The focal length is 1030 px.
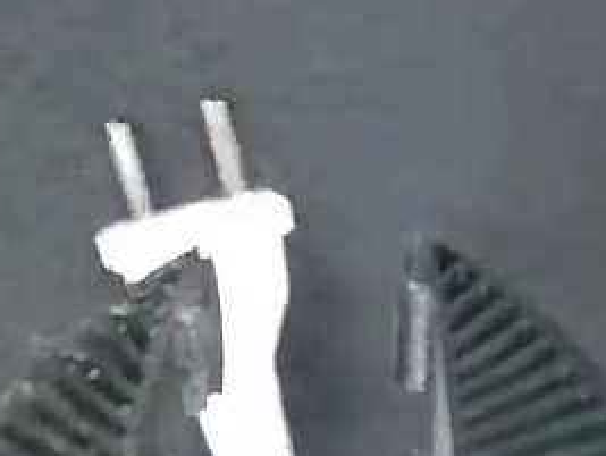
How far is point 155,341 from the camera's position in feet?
0.361

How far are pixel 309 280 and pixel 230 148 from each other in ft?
0.080

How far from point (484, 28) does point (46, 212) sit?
0.067 m

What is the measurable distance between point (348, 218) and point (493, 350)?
0.048 meters

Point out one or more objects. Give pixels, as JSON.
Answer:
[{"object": "white two-prong plug", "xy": [225, 309]}]

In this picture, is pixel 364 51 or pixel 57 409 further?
pixel 364 51

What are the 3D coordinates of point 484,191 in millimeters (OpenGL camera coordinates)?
(28, 6, -156)

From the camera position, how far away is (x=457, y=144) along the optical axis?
15.2 cm

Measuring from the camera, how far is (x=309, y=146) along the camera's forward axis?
146mm

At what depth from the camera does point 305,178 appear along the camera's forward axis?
14.8 cm

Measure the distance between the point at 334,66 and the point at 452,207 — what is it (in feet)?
0.097

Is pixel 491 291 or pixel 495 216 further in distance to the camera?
pixel 495 216

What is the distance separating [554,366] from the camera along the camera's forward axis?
4.16 inches

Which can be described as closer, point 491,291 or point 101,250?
point 491,291

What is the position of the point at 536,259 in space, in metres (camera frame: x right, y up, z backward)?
(0.037, -0.005, -0.163)

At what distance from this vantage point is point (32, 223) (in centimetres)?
14.2

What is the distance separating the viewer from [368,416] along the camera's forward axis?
0.547ft

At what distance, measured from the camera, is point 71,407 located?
10.0cm
